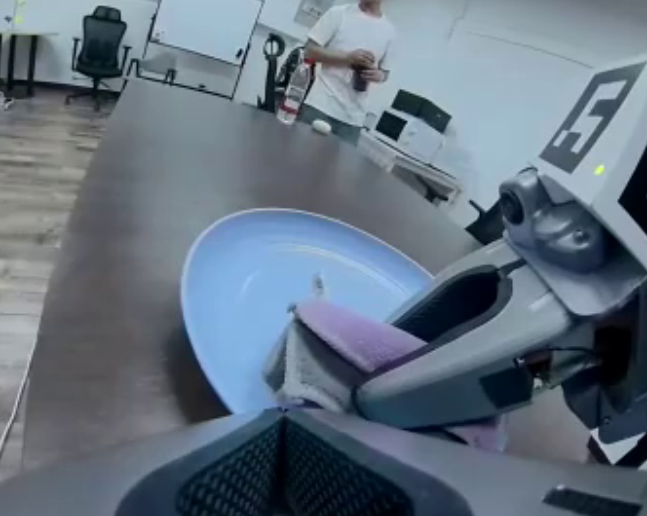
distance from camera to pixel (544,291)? Roughly 10 cm.
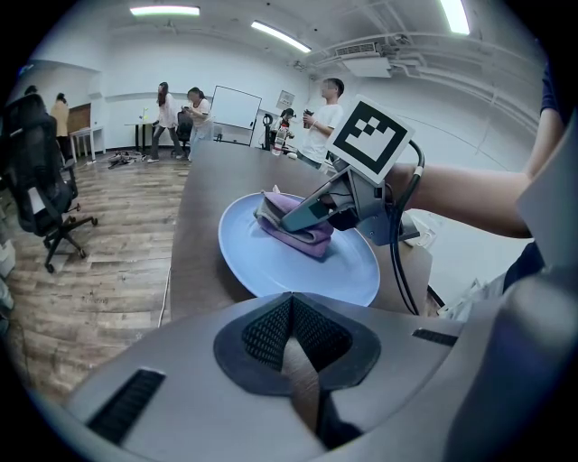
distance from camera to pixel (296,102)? Roughly 363 cm.
